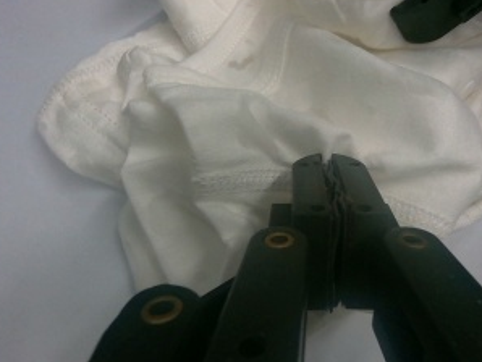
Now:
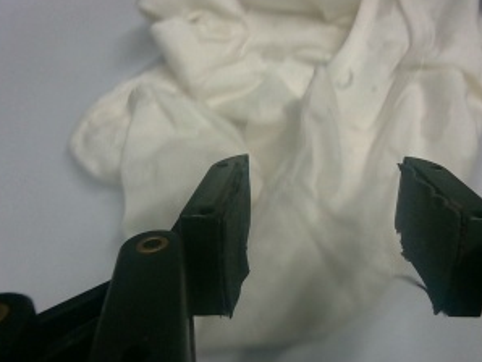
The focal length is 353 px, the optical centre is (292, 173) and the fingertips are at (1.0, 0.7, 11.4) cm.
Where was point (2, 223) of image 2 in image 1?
out of view
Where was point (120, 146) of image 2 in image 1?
[107, 130]
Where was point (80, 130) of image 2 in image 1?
[51, 104]
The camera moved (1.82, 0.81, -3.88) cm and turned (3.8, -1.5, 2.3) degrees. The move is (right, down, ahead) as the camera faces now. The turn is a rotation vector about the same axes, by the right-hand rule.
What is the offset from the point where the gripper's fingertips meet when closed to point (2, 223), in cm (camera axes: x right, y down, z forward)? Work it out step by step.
Match in image 1: out of view, so can't triangulate
Depth ≈ 15.3 cm
Right of the camera ≈ -12.8 cm
Down from the camera ≈ 2.2 cm
Offset = (right, down, depth) − fingertips = (-12.8, 2.2, 15.3) − (1.0, 0.7, 11.4) = (-13.8, 1.5, 3.9) cm
Between the fingers? no
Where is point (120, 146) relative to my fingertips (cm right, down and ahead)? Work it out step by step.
Match in image 1: (107, 130)
Lens distortion: small
With the camera's turn undone = (107, 130) rotated by (-3.8, 1.5, -2.3) degrees = (118, 161)
Disparity in y = 161 − 146 = 15 px
Pixels from centre = 161 − 173 = -12 px
Depth = (focal length × move down − pixels from centre × move ahead) ÷ disparity = (353 × 0.81 − (-12) × (-3.88)) ÷ 15 = (285.93 − 46.56) ÷ 15 = 239.37 ÷ 15 = 16.0 cm
Right of the camera = (x − centre x) × depth ÷ focal length = (120 − 292) × 16.0 ÷ 353 = -7.8 cm
Down from the camera = (y − centre y) × depth ÷ focal length = (146 − 173) × 16.0 ÷ 353 = -1.2 cm
Offset = (right, down, depth) − fingertips = (-7.8, -1.2, 16.0) − (1.0, 0.7, 11.4) = (-8.8, -1.9, 4.6) cm
Between the fingers? no
